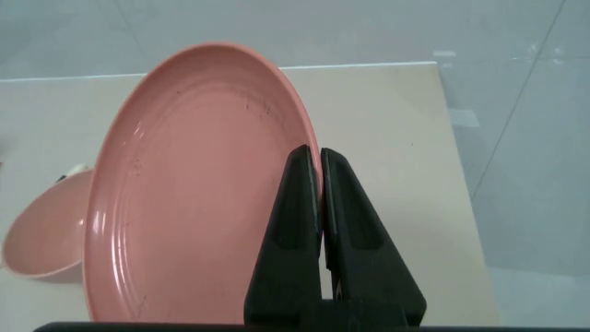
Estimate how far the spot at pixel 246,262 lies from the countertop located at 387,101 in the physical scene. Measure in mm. Taking depth into account, the countertop located at 387,101 and the spot at pixel 246,262 are 476 millimetres apart.
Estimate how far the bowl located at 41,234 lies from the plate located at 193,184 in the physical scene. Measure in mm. Taking depth into account, the plate located at 193,184 and the bowl located at 41,234 are 315 millimetres apart.
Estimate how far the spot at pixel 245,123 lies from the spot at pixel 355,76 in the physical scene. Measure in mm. Taking depth into account, the spot at pixel 355,76 and the spot at pixel 245,123 are 484 millimetres apart.
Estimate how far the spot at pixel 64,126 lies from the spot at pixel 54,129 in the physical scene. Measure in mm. Taking depth into account, the spot at pixel 54,129 and the spot at pixel 64,126 are 22 millimetres apart.
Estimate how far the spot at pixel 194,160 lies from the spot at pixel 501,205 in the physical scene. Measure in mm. Taking depth into account, the spot at pixel 501,205 and the spot at pixel 194,160 are 896 millimetres apart.
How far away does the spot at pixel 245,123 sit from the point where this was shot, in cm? From the lens, the spot at pixel 245,123 is about 16.4 centimetres away.
